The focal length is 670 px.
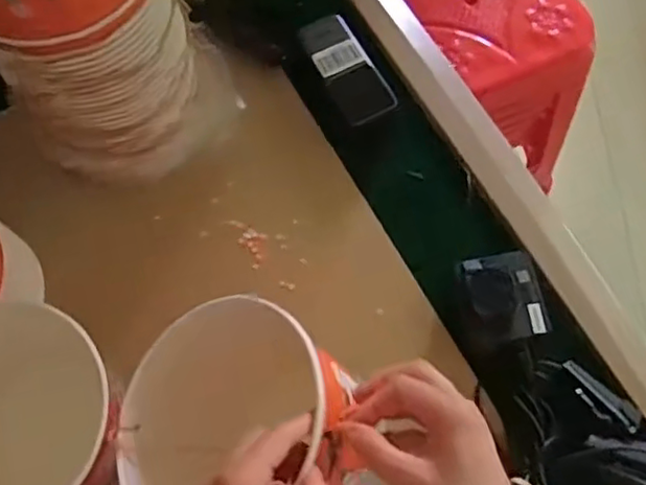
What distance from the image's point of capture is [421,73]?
0.699 metres

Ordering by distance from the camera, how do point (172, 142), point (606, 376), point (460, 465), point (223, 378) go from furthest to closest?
point (172, 142), point (606, 376), point (223, 378), point (460, 465)

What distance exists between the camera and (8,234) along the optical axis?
62.0 cm

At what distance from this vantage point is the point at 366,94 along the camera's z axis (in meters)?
0.664

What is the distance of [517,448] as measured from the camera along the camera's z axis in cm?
57.6

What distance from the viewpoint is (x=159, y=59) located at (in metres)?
0.578

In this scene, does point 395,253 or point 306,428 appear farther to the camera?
point 395,253

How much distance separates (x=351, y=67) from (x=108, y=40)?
25.0 centimetres

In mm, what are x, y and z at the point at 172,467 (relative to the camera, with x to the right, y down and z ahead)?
(-101, 152, 467)

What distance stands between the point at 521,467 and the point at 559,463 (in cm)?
3.2

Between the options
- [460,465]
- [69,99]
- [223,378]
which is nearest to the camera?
[460,465]

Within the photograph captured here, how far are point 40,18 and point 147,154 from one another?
20.1 cm

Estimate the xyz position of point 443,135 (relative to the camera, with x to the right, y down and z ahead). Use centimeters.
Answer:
(12.2, -10.9, 67.2)

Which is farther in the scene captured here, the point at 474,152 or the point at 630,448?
the point at 474,152

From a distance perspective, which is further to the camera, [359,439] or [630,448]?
[630,448]

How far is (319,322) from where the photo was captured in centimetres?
62.1

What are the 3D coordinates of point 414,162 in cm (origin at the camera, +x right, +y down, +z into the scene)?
(8.9, -7.8, 65.1)

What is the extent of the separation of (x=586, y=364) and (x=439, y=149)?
23.6 cm

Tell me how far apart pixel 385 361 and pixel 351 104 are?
0.831ft

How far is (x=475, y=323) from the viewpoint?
1.946 feet

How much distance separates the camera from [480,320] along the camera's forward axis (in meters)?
0.591

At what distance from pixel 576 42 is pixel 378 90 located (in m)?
0.414

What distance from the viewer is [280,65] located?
28.08 inches
